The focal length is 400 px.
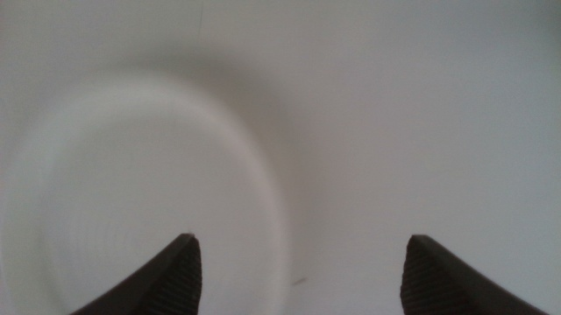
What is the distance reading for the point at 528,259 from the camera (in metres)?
0.193

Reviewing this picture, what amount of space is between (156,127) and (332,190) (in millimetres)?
109

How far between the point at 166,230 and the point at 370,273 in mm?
120

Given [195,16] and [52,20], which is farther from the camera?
[52,20]

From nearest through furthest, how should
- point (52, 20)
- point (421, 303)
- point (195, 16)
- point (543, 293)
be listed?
point (421, 303) < point (543, 293) < point (195, 16) < point (52, 20)

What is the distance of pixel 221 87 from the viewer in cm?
22.6

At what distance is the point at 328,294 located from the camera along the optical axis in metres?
0.218

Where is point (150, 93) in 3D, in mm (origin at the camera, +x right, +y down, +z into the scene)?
(-73, -39, 232)

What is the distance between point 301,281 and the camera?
221 mm

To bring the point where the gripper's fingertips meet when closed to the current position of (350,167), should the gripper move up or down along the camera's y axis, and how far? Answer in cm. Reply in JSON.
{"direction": "up", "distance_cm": 2.8}

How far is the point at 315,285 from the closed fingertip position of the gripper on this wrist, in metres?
0.108

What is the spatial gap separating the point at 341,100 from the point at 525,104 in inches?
3.47

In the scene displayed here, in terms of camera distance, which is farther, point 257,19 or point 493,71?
point 257,19

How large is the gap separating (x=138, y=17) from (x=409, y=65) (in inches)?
6.23

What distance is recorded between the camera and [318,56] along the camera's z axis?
214 millimetres

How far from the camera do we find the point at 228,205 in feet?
0.740

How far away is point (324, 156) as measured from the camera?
0.709 ft

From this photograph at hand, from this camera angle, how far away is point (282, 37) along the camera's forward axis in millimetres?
218

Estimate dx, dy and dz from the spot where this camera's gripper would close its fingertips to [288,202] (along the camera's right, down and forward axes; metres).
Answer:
(0.001, -0.008, 0.102)

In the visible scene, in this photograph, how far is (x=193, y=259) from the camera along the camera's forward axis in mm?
110

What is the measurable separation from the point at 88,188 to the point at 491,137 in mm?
230

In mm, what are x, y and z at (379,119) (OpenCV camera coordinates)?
(56, -21, 209)

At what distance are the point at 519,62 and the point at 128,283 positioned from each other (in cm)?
19.8

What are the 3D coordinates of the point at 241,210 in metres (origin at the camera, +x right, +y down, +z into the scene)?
(-0.019, 0.029, 0.224)

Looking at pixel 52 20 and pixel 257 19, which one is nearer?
pixel 257 19

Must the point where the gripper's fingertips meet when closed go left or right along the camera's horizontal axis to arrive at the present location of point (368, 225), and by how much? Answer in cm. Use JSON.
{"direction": "right", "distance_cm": 4.3}

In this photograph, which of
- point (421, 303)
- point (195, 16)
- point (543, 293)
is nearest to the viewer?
point (421, 303)
